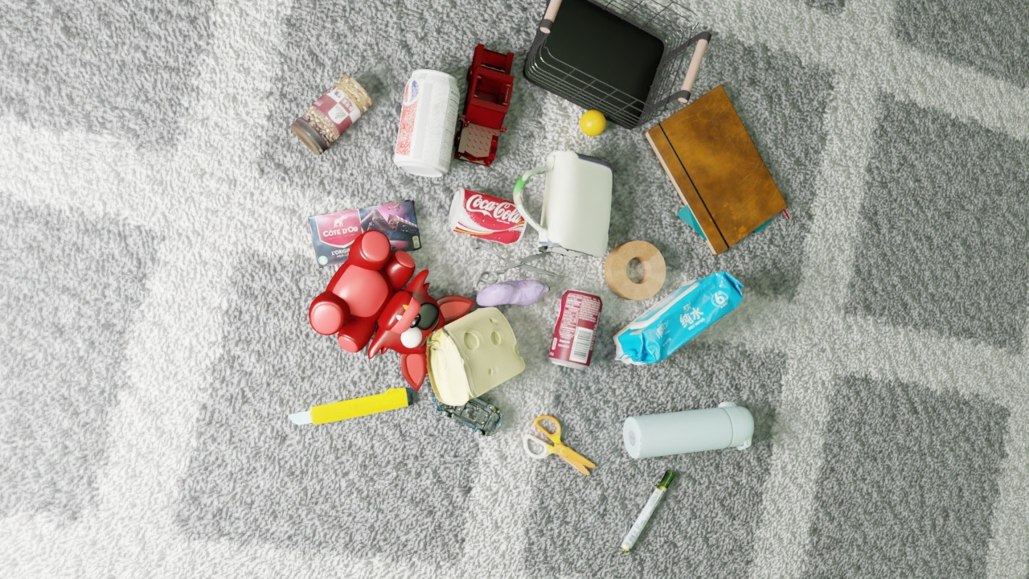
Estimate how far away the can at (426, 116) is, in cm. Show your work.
Edges: (437, 71), (419, 176)
True size ≈ 15.1 cm
Apparent size = √((437 − 419)² + (176 − 71)²) = 107 px
Focal length ≈ 740 px
Distance from the camera = focal length × true size ÷ apparent size = 740 × 15.1 ÷ 107 = 104.4 cm
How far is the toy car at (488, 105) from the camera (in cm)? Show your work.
Edges: (496, 51), (475, 163)
True size ≈ 16.7 cm
Apparent size = √((496 − 475)² + (163 − 51)²) = 114 px
Distance from the camera = focal length × true size ÷ apparent size = 740 × 16.7 ÷ 114 = 108.4 cm
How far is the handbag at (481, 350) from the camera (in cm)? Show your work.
Edges: (429, 379), (514, 334)
True size ≈ 13.6 cm
Apparent size = √((514 − 429)² + (379 − 334)²) = 96 px
Distance from the camera = focal length × true size ÷ apparent size = 740 × 13.6 ÷ 96 = 104.8 cm
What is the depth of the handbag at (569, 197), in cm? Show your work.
Edges: (564, 150), (564, 254)
True size ≈ 15.2 cm
Apparent size = 254 − 150 = 104 px
Distance from the camera = focal length × true size ÷ apparent size = 740 × 15.2 ÷ 104 = 108.2 cm
